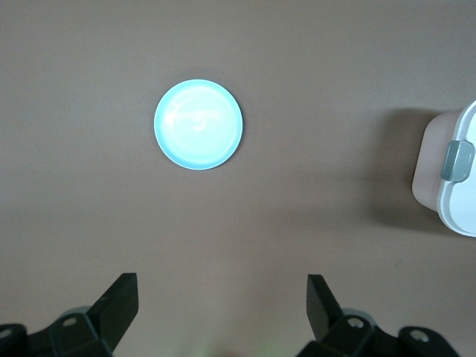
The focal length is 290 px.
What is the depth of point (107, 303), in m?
0.119
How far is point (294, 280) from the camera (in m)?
0.662
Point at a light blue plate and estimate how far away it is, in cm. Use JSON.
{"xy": [198, 119], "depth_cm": 60.8}
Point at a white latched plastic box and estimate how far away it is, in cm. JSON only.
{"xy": [443, 187], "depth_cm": 47.0}
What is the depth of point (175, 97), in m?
0.597
